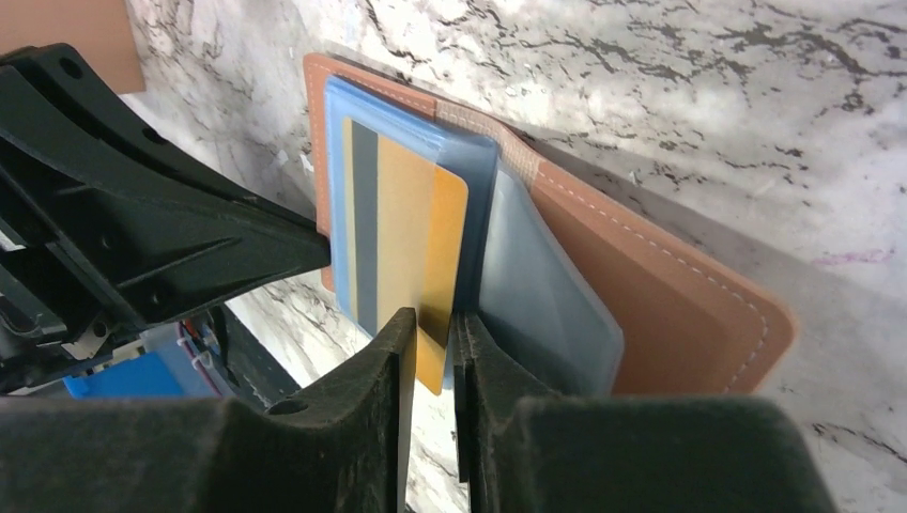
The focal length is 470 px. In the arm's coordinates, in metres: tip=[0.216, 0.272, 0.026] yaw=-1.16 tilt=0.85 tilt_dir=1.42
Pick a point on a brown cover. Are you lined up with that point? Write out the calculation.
Brown cover: at (663, 289)
Where the gripper would land if lowered vertically: (465, 299)
Offset right in the image ~ 0.062 m
Offset up in the image ~ 0.030 m
Image right, in the arm's axes = (cos(yaw), sin(yaw)) = (cos(-1.16), sin(-1.16)) = (0.399, -0.917)
Image up, in the arm's axes = (-sin(yaw), cos(yaw)) = (0.917, 0.399)
Move = offset right * image right + offset up * image up = 0.062 * (0.399, -0.917) + 0.030 * (0.917, 0.399) = (0.052, -0.045) m
Target = tip + move = (0.216, 0.272) + (0.052, -0.045) = (0.268, 0.227) m
Length of the move = sqrt(0.052**2 + (-0.045)**2) = 0.069 m
Lined up (within 0.02 m)? 0.069 >= 0.02, so no
